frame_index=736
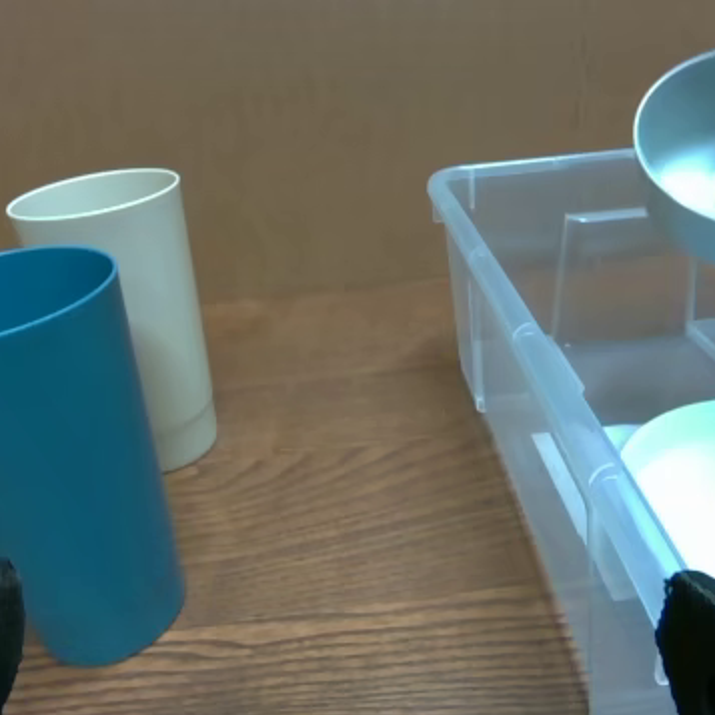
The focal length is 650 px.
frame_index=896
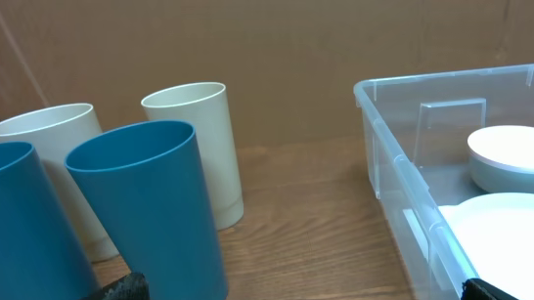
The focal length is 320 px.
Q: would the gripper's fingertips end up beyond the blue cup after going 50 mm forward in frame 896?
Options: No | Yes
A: No
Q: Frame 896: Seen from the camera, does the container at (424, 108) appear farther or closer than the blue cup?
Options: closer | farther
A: farther
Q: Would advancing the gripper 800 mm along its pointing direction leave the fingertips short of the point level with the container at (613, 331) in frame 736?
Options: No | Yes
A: No
